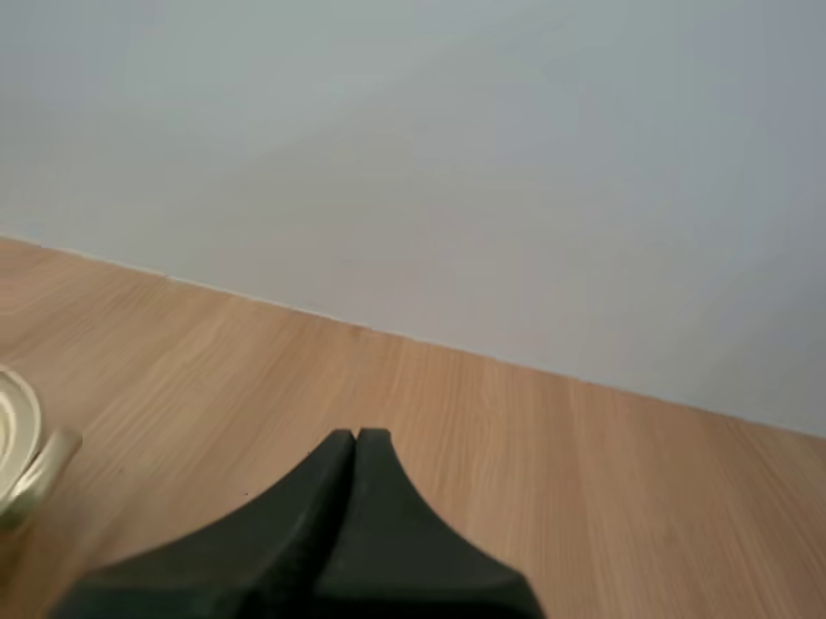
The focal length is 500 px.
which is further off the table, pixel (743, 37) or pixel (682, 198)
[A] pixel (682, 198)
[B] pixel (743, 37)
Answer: B
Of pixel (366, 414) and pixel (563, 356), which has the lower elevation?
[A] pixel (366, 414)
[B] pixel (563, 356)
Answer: A
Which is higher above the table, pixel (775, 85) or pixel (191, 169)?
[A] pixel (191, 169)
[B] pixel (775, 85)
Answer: B
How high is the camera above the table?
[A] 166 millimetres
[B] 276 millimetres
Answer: B
